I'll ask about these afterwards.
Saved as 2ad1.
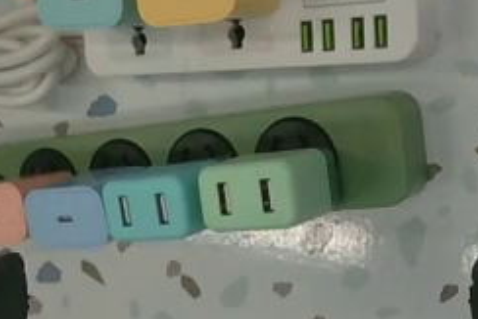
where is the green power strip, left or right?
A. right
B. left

A

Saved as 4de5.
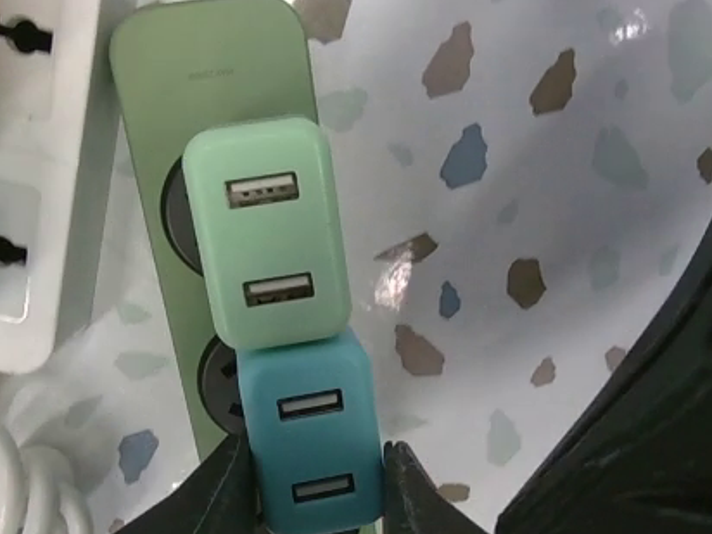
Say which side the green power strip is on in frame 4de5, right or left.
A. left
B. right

A

